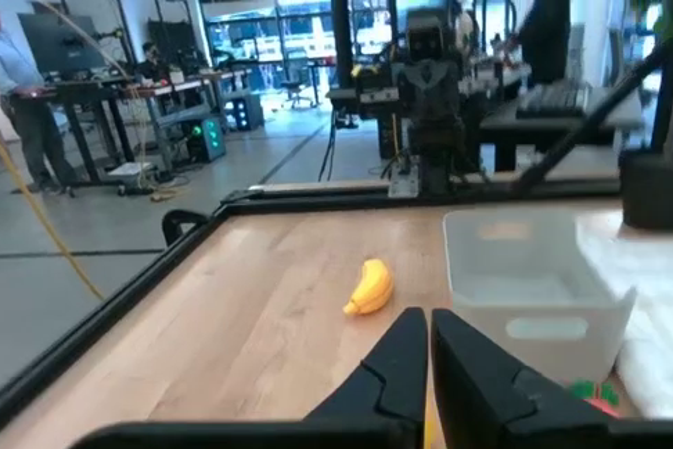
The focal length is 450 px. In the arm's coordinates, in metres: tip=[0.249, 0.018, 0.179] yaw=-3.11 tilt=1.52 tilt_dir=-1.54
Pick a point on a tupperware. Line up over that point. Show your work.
Tupperware: pixel (532, 290)
Where the gripper would land: below the picture
Offset right in the picture ≈ 0.132 m
Offset up in the picture ≈ 0.332 m
Picture right, in the arm's axes = (cos(yaw), sin(yaw)) = (cos(-3.11), sin(-3.11)) = (-1.000, -0.032)
Picture up, in the arm's axes = (-sin(yaw), cos(yaw)) = (0.032, -1.000)
Move = offset right × picture right + offset up × picture up = 0.132 × (-1.000, -0.032) + 0.332 × (0.032, -1.000) = (-0.121, -0.336) m
Goal = tip + move = (0.249, 0.018) + (-0.121, -0.336) = (0.128, -0.318) m
Distance to move = √((-0.121)² + (-0.336)²) = 0.357 m
Lined up before the move (within 0.02 m)? 0.357 ≥ 0.02, so no
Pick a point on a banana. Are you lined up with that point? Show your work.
Banana: pixel (370, 286)
Where the gripper would land: below the picture
Offset right in the picture ≈ -0.040 m
Offset up in the picture ≈ 0.323 m
Picture right, in the arm's axes = (cos(yaw), sin(yaw)) = (cos(-3.11), sin(-3.11)) = (-1.000, -0.032)
Picture up, in the arm's axes = (-sin(yaw), cos(yaw)) = (0.032, -1.000)
Move = offset right × picture right + offset up × picture up = -0.040 × (-1.000, -0.032) + 0.323 × (0.032, -1.000) = (0.050, -0.322) m
Goal = tip + move = (0.249, 0.018) + (0.050, -0.322) = (0.299, -0.304) m
Distance to move = √(0.050² + (-0.322)²) = 0.326 m
Lined up (within 0.02 m)? 0.326 ≥ 0.02, so no
